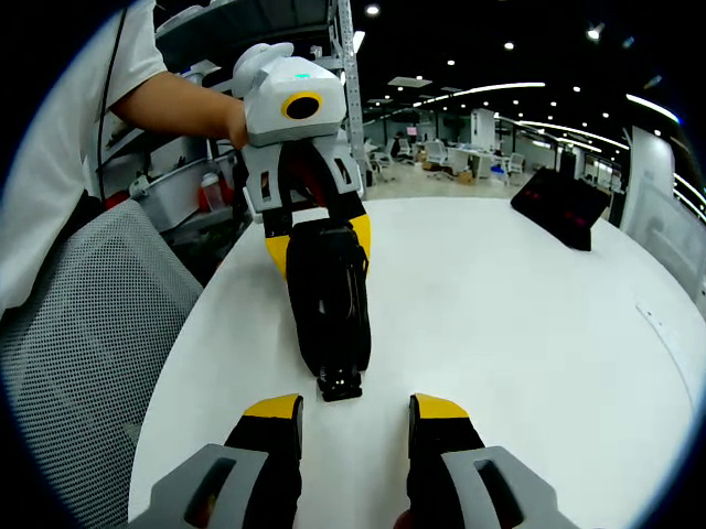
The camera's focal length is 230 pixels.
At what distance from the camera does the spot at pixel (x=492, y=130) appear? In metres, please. Roughly 4.111 m from the viewpoint.
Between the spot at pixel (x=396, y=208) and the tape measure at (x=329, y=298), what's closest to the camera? The tape measure at (x=329, y=298), I think.
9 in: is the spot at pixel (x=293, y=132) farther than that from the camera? No
